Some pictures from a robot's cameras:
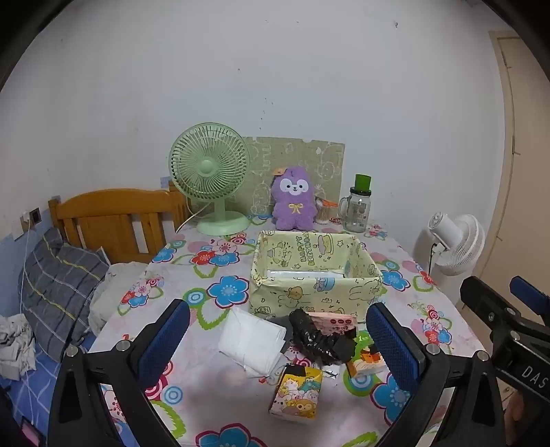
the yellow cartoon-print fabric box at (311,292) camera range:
11.2 in
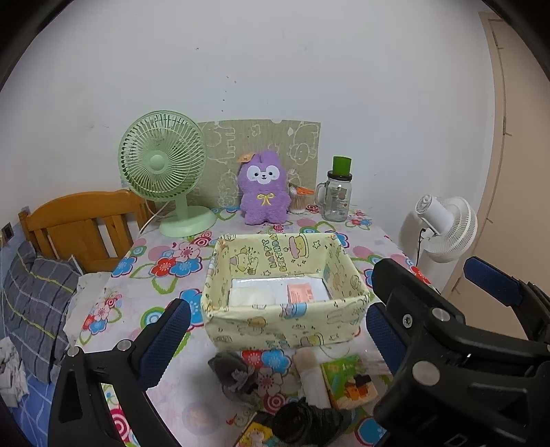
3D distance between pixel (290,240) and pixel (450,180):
37.1 in
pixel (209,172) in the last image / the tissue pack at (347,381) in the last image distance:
25.3 in
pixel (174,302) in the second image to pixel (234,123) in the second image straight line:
23.7 in
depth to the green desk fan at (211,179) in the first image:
19.6 in
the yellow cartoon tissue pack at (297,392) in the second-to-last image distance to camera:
7.7 in
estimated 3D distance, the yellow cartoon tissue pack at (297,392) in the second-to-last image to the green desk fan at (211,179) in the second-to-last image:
19.0 in
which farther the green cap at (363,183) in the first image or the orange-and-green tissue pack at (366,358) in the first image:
The green cap
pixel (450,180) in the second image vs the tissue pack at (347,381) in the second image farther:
Pixel (450,180) in the second image
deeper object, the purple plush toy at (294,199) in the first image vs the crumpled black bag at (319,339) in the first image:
The purple plush toy
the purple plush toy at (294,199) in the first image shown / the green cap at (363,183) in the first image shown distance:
8.8 in
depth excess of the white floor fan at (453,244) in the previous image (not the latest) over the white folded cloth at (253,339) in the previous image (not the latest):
15.7 in
